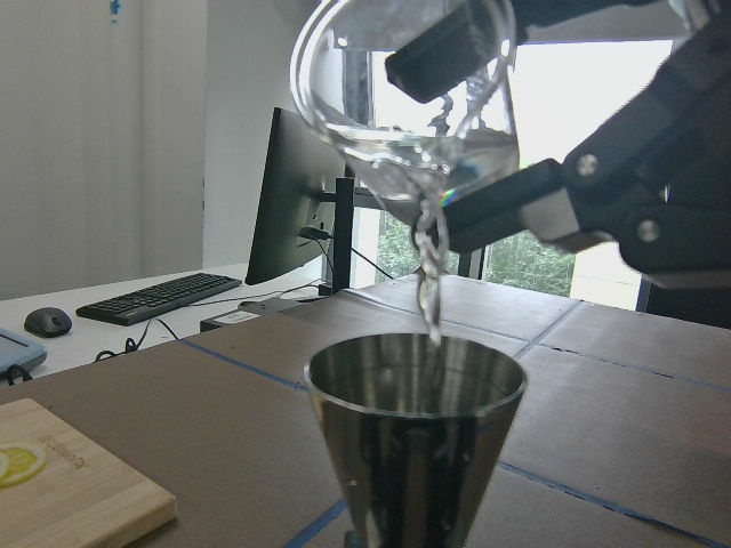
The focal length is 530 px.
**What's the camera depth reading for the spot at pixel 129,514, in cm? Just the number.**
37.2

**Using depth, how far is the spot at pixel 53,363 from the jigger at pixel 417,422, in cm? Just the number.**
95.4

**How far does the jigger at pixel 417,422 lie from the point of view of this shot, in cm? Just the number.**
9.8

